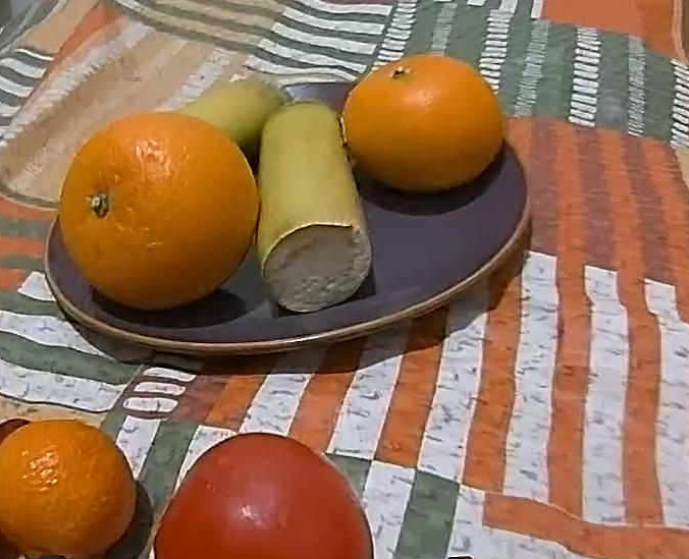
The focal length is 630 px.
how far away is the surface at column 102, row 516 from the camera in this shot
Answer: 12.4 cm
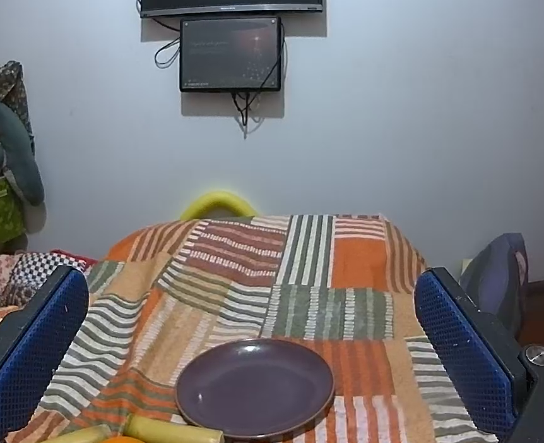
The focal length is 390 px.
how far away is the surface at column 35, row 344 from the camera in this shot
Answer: 8.2 cm
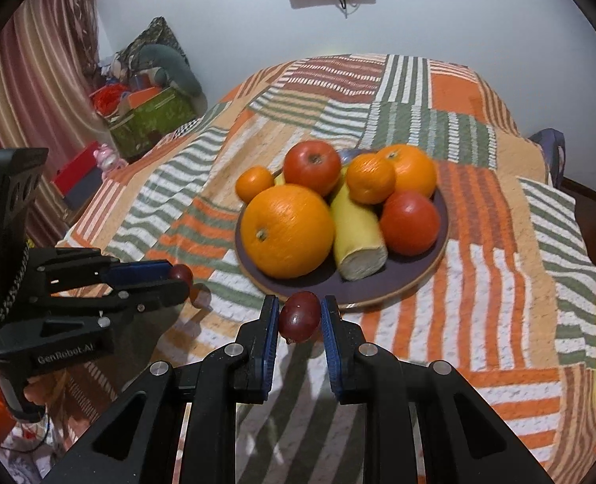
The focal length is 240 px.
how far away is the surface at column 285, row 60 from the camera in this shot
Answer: 104.4 cm
